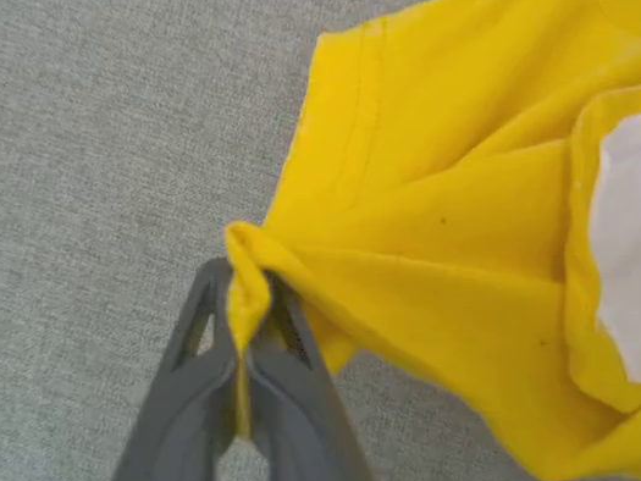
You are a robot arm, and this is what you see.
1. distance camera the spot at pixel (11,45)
The camera is 15.6 centimeters from the spot at pixel (11,45).
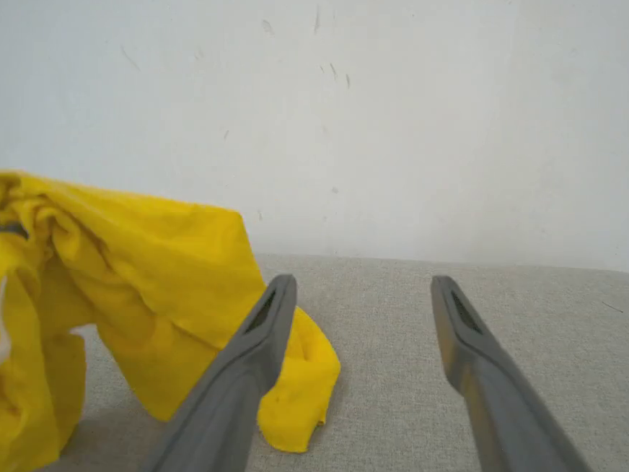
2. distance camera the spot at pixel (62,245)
The camera is 17.0 centimeters from the spot at pixel (62,245).
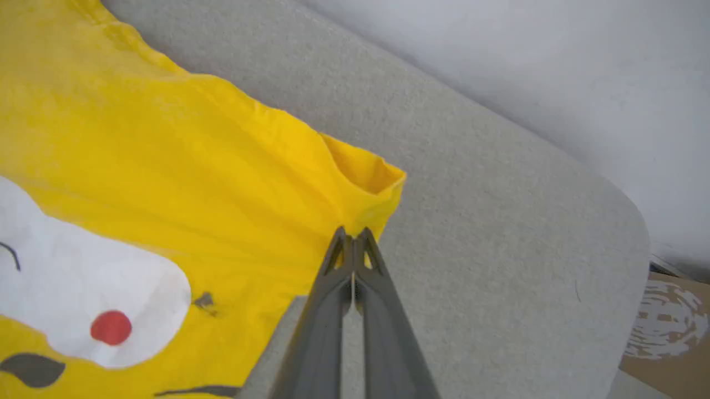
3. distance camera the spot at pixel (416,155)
The camera is 22.1 centimeters from the spot at pixel (416,155).
